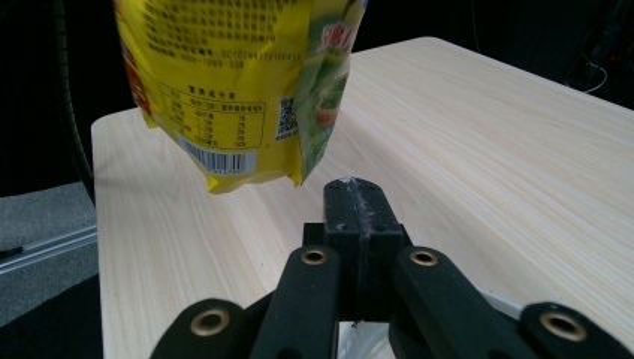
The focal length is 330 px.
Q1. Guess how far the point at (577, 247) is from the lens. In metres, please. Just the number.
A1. 0.253

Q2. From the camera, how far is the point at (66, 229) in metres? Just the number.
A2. 1.147

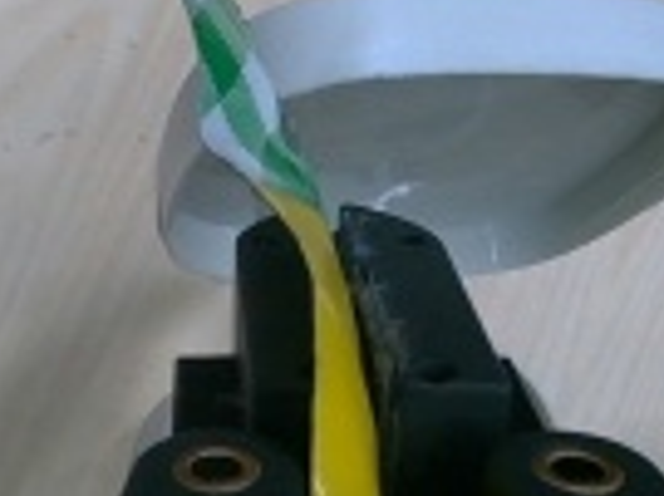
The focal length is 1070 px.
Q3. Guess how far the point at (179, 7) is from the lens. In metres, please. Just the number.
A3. 0.312

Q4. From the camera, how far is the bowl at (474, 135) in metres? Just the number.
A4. 0.156

